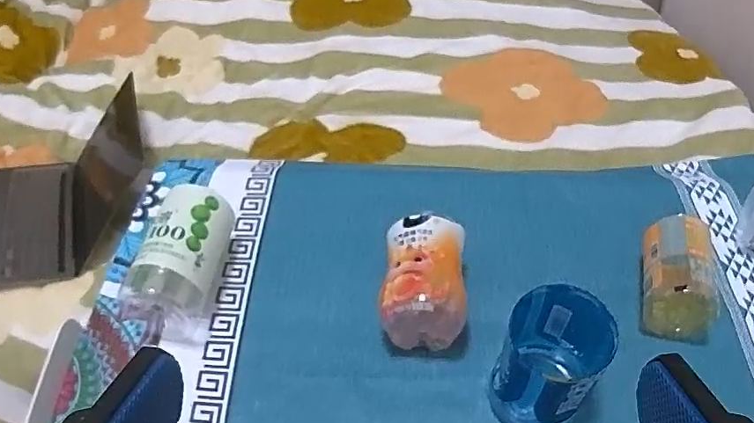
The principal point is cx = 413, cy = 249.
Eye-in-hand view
Q: Could you estimate the x, y, z coordinates of the laptop relative to the camera? I'd like them in m, and the axes are x right, y up, z backward.
A: (-0.572, -0.008, -0.722)
